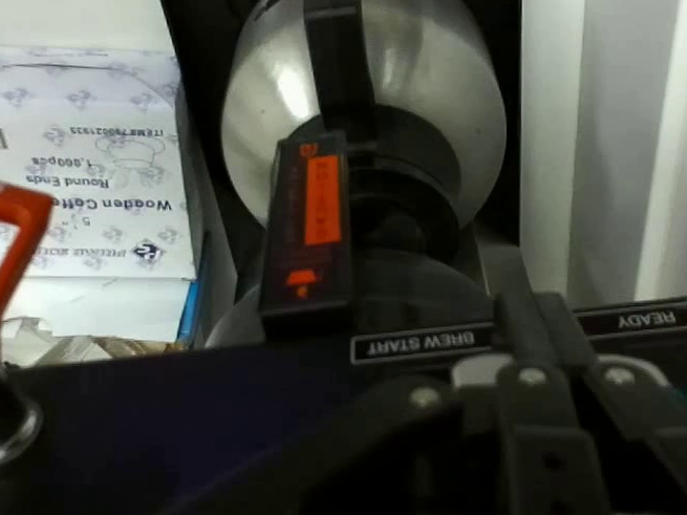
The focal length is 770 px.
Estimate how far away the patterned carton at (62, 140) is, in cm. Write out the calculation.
Real size ≈ 15.8 cm
Edges: (58, 277), (65, 48)
Size in pixels = √((65 - 58)² + (277 - 48)²) = 229 px
Distance = focal length · real size / size in pixels = 770 · 15.8 / 229 = 53.1 cm
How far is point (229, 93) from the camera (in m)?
0.43
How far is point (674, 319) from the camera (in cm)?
19.4
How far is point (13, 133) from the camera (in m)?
0.47
